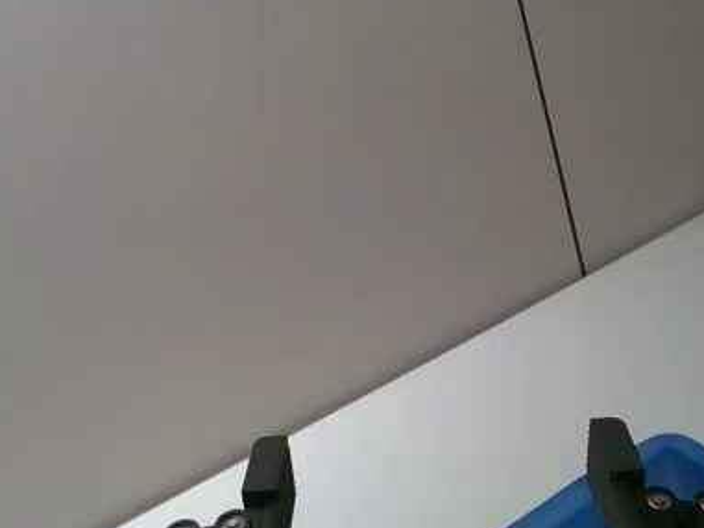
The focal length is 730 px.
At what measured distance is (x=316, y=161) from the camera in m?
0.528

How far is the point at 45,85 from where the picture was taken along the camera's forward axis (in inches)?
17.72

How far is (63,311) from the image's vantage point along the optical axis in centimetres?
48.4

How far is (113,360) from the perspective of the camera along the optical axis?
503 millimetres

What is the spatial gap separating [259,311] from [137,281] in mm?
88

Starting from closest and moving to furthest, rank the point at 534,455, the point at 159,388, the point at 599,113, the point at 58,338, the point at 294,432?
the point at 534,455 < the point at 58,338 < the point at 159,388 < the point at 294,432 < the point at 599,113

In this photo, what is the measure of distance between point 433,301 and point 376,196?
0.340 feet

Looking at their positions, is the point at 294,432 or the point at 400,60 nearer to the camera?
the point at 400,60

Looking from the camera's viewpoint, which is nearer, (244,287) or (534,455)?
(534,455)

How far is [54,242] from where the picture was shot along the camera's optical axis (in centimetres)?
47.2

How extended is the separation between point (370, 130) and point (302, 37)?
8.4 cm

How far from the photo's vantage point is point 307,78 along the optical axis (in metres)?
0.511

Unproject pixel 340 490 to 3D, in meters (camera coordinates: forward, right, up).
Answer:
(0.482, -0.006, -0.145)

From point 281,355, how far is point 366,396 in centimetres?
7.4

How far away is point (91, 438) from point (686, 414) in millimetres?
386

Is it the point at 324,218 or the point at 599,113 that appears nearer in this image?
the point at 324,218

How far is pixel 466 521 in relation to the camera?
42.4 cm

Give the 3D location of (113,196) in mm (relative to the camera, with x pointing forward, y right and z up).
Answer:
(480, -154, 44)

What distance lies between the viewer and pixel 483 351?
57.7cm

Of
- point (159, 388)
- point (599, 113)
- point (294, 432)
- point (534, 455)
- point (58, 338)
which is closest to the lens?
point (534, 455)

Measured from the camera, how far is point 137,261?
49.5 centimetres

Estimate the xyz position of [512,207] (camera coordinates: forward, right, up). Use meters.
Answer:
(0.603, 0.135, 0.048)

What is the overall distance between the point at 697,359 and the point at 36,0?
483mm
